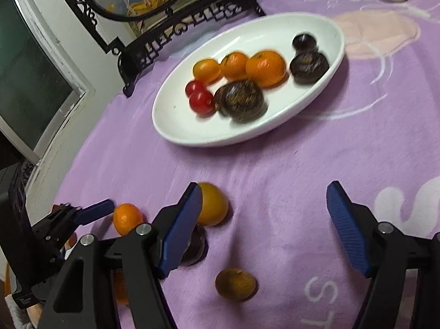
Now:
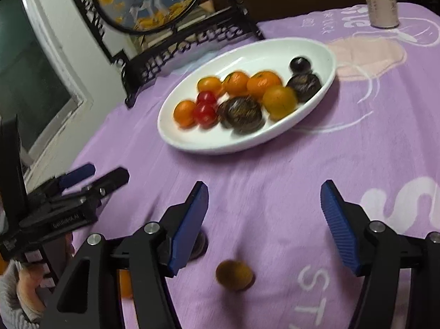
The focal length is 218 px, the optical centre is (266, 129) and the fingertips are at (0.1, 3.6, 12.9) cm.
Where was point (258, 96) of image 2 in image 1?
[259, 80]
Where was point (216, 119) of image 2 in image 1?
[213, 107]
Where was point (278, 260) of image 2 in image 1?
[283, 268]
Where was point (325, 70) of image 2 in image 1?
[332, 47]
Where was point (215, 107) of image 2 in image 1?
[213, 93]
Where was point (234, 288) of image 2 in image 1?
[236, 298]
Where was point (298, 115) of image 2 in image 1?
[304, 100]
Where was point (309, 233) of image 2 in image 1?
[317, 238]
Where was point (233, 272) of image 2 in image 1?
[234, 281]
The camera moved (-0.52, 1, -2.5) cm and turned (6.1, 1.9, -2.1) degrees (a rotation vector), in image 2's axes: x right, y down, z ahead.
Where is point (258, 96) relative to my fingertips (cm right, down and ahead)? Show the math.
Match in image 1: (259, 80)
Lens distortion: small
Without the rotation = (259, 80) rotated by (-6.1, -1.9, 2.1) degrees = (253, 103)
Shift in y = 103 - 96 = 7 px, too small to triangulate
Depth: about 25.4 cm
Right of the camera = (x - centre x) * depth / focal length = (258 - 266) * 25.4 / 218 = -0.9 cm
Down from the camera = (y - centre y) * depth / focal length = (96 - 129) * 25.4 / 218 = -3.8 cm
Offset = (right, down, depth) - fingertips = (-0.9, -3.8, 25.4) - (0.1, 3.6, 12.9) = (-1.0, -7.4, 12.5) cm
Is that point where the fingertips would close? no
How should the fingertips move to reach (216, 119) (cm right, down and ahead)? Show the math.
Match in image 1: (213, 107)
Lens distortion: small
Without the rotation = (213, 107) rotated by (-6.1, -1.9, 2.1) degrees = (206, 128)
Shift in x = 206 - 216 = -10 px
Pixels from centre = 206 - 266 = -60 px
Depth = (focal length * move right - pixels from centre * move ahead) / shift = (218 * (-0.52) - (-60) * (-2.5)) / (-10) = (-113.36 - 150) / (-10) = -263.36 / (-10) = 26.3 cm
Right of the camera: about -6.2 cm
Down from the camera: about -1.2 cm
Offset = (right, down, depth) - fingertips = (-6.2, -1.2, 26.3) - (0.1, 3.6, 12.9) = (-6.3, -4.8, 13.4) cm
Is that point where the fingertips would close? no
